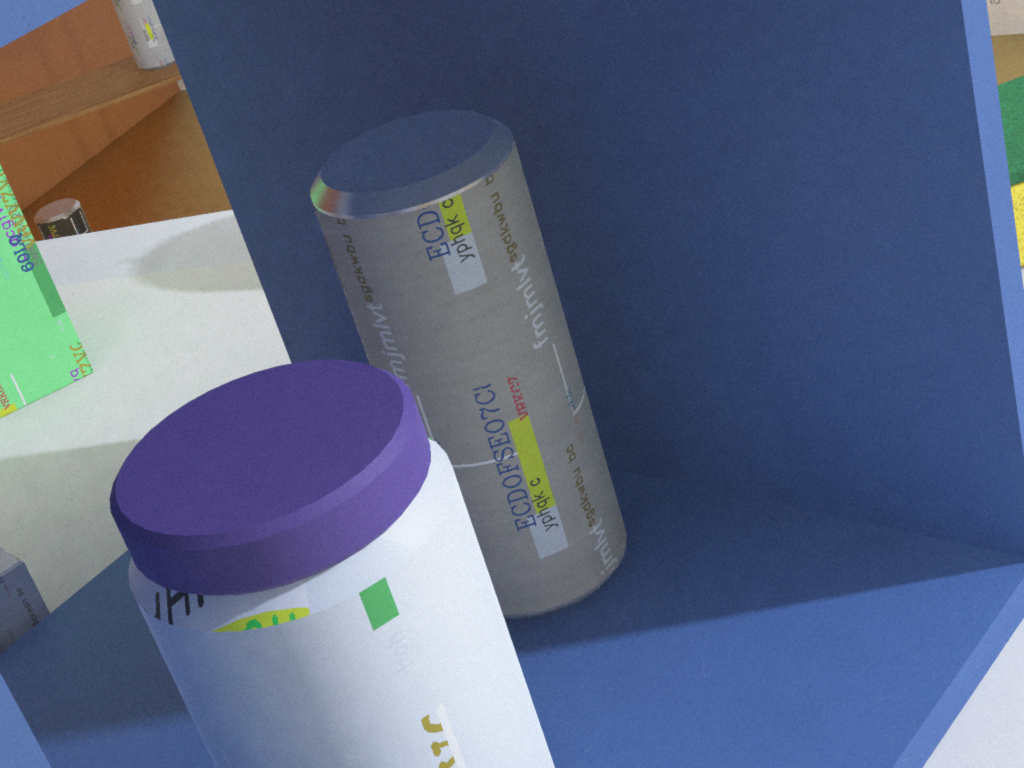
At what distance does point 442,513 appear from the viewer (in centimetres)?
34.9

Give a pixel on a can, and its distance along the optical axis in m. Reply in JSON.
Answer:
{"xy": [477, 343], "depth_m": 0.429}

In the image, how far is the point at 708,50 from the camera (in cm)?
41.7

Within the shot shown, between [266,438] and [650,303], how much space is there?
157mm

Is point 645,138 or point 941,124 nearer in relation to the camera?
point 941,124

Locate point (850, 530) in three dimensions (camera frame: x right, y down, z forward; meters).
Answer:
(0.093, 0.040, 0.474)

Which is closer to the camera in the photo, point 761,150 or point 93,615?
point 761,150

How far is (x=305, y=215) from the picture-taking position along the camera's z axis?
0.56 m

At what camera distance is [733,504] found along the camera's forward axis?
49.8cm

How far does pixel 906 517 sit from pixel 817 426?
0.03 metres

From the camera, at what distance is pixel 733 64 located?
414 millimetres

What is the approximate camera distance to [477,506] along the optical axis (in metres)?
0.45

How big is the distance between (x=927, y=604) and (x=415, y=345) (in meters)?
0.15

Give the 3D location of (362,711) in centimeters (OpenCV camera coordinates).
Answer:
(-3.0, 6.6, 34.5)

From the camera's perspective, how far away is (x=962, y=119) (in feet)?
1.26

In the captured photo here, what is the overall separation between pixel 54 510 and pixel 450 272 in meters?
0.26

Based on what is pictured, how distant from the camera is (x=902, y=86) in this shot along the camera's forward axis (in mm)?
389

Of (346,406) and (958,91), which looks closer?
(346,406)
